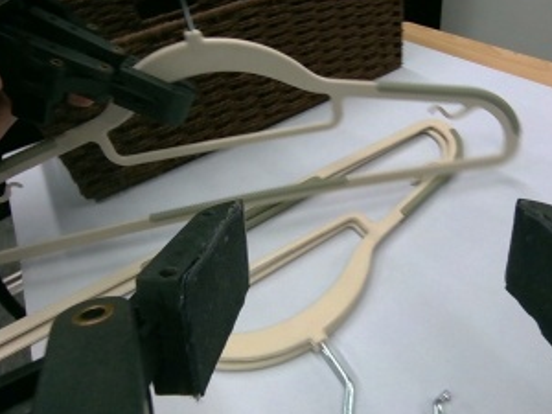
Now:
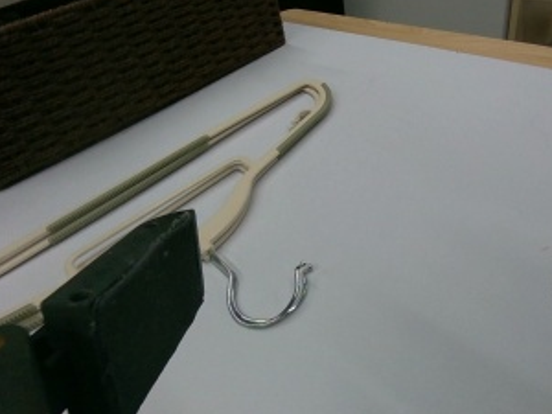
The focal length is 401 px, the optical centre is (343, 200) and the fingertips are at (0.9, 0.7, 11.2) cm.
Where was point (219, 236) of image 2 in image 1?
[334, 322]
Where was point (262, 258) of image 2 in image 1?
[385, 365]
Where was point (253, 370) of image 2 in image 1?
out of view
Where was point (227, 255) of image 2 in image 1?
[341, 350]
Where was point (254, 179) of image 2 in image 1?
[374, 247]
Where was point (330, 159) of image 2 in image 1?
[463, 234]
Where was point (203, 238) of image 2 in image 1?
[314, 322]
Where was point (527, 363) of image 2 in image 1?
out of view
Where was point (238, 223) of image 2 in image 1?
[354, 306]
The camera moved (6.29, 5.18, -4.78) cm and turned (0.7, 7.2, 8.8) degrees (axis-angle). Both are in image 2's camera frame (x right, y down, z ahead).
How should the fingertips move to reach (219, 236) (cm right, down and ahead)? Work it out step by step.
In image 1: (334, 322)
Lens distortion: small
Without the rotation = (334, 322) rotated by (-0.7, -7.2, -8.8) degrees = (303, 332)
Disparity in y = 332 - 236 = 96 px
Pixels from centre = 332 - 200 = 132 px
Depth = (focal length * move down - pixels from centre * move ahead) / disparity = (401 * 5.18 - 132 * (-4.78)) / 96 = (2077.18 - (-630.96)) / 96 = 2708.14 / 96 = 28.2 cm
Right of the camera = (x - centre x) * depth / focal length = (219 - 343) * 28.2 / 401 = -8.7 cm
Down from the camera = (y - centre y) * depth / focal length = (236 - 200) * 28.2 / 401 = 2.5 cm
Offset = (right, down, depth) - fingertips = (-8.7, 2.5, 28.2) - (0.9, 0.7, 11.2) = (-9.6, 1.8, 17.0) cm
Between the fingers? no
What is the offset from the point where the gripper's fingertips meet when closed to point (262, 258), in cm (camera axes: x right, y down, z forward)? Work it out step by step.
In image 1: (385, 365)
Lens distortion: small
Without the rotation = (385, 365) rotated by (-0.7, -7.2, -8.8) degrees = (360, 365)
Disparity in y = 365 - 258 = 107 px
Pixels from centre = 365 - 200 = 165 px
Depth = (focal length * move down - pixels from centre * move ahead) / disparity = (401 * 5.18 - 165 * (-4.78)) / 107 = (2077.18 - (-788.7)) / 107 = 2865.88 / 107 = 26.8 cm
Right of the camera = (x - centre x) * depth / focal length = (262 - 343) * 26.8 / 401 = -5.4 cm
Down from the camera = (y - centre y) * depth / focal length = (258 - 200) * 26.8 / 401 = 3.9 cm
Offset = (right, down, depth) - fingertips = (-5.4, 3.9, 26.8) - (0.9, 0.7, 11.2) = (-6.3, 3.2, 15.6) cm
Between the fingers? no
